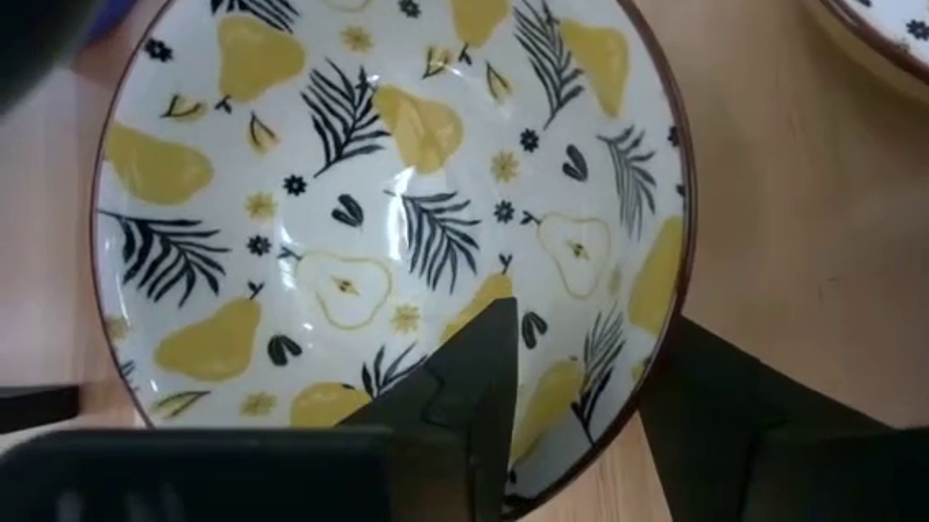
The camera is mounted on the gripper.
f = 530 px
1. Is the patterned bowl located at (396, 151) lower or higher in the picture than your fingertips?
Higher
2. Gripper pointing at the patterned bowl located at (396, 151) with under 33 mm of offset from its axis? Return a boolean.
False
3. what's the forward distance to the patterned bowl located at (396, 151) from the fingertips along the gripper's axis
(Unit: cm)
4.2 cm
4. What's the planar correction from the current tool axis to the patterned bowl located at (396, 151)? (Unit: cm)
Left: 4.5 cm; up: 2.7 cm
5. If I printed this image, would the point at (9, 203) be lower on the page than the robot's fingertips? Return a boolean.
False
